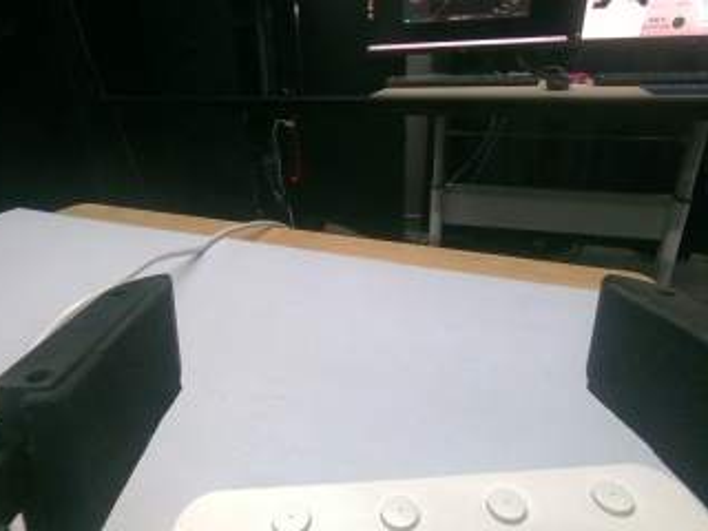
Q1. Could you tell me how far apart the point at (x=651, y=162) and the point at (x=87, y=288) really are?
A1. 2.019 metres

Q2. Could you tell me how far apart the white plastic power strip at (x=459, y=505) and the point at (x=273, y=127) really are?
A2. 1.952 metres

Q3. Could you tell me how far apart the point at (x=434, y=315) and the point at (x=622, y=259) really are?
A3. 1.837 metres

